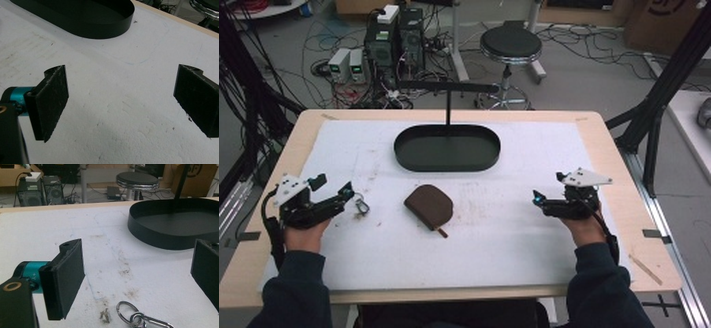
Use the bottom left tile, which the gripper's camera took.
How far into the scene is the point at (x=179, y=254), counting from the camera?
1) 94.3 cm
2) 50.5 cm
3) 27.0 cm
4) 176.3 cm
3
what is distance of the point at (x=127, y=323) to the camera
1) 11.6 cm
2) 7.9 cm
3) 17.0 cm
3
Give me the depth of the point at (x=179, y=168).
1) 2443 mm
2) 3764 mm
1
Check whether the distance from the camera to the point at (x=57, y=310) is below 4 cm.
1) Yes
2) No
2
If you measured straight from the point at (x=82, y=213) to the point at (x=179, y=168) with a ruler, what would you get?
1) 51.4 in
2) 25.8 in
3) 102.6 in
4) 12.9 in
3
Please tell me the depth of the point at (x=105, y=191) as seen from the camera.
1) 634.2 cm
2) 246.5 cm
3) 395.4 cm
2
